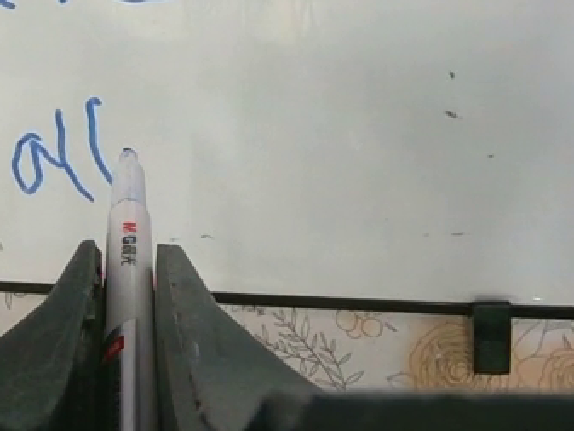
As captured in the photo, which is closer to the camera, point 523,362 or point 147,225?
point 147,225

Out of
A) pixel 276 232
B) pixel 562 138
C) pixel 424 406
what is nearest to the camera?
pixel 424 406

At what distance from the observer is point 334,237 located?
280 millimetres

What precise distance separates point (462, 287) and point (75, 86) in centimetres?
15.8

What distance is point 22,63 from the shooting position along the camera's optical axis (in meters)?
0.255

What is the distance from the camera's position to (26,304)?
1.095 feet

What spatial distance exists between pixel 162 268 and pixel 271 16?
13.3 cm

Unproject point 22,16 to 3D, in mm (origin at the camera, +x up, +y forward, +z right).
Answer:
(70, 244, -93)

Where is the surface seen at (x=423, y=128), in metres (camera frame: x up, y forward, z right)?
(0.029, 0.253, 0.043)

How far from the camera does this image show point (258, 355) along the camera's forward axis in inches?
3.60

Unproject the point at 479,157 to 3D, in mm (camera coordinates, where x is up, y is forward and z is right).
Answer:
(19, 257, 61)

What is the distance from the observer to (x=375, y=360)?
317 millimetres

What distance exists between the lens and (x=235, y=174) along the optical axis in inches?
10.63

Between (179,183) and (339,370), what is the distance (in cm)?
10.5

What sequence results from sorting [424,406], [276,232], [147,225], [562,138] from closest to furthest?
[424,406]
[147,225]
[562,138]
[276,232]

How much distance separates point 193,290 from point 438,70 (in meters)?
0.151

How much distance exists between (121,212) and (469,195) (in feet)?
0.461

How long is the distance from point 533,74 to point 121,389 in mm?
177

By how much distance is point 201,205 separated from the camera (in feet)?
0.916

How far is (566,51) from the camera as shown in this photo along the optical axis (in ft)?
0.770

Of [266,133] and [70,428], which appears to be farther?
[266,133]

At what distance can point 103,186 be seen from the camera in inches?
11.03
